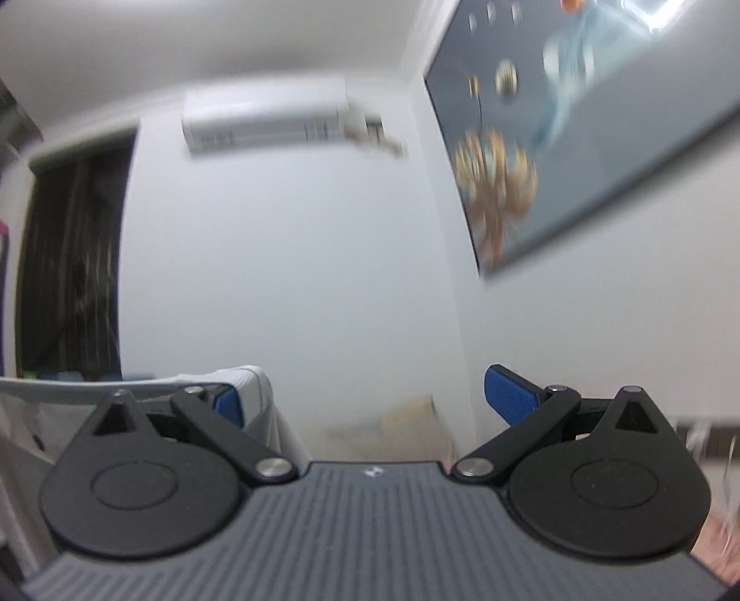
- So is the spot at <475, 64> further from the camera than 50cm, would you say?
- Yes.
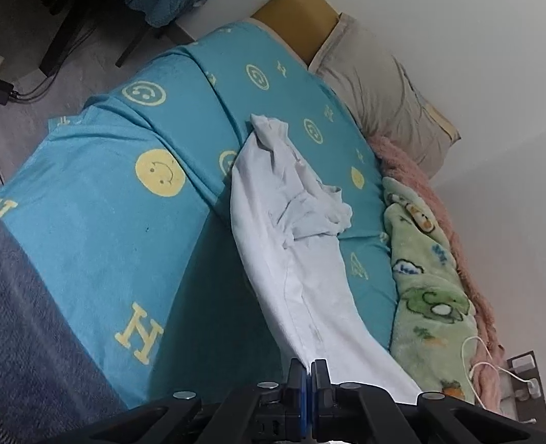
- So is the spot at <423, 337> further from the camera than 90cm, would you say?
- No.
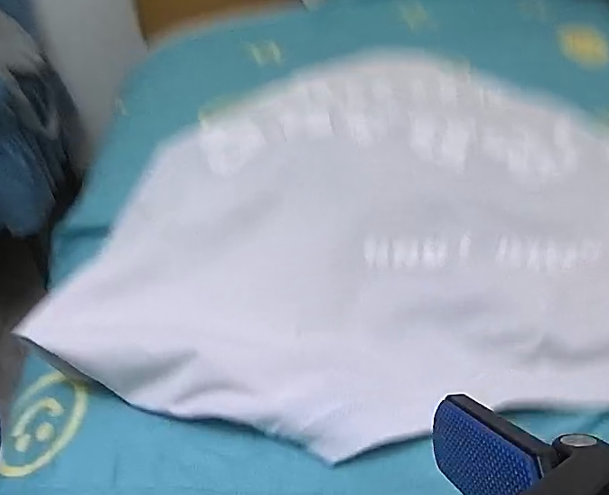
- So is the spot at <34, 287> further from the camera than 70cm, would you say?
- Yes.
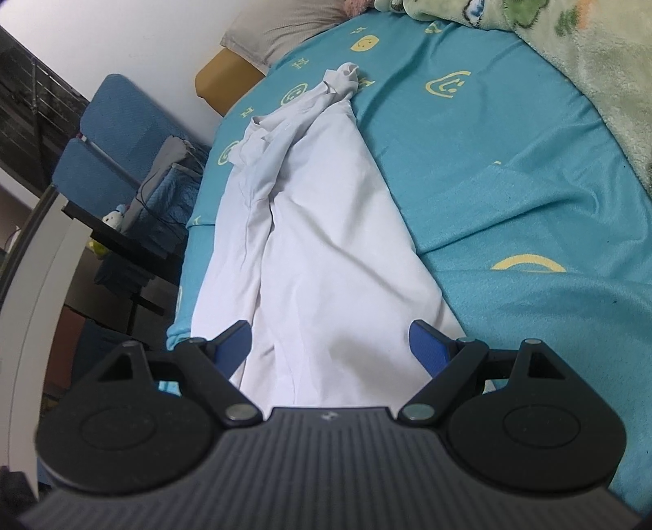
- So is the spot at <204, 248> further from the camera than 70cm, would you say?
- No.
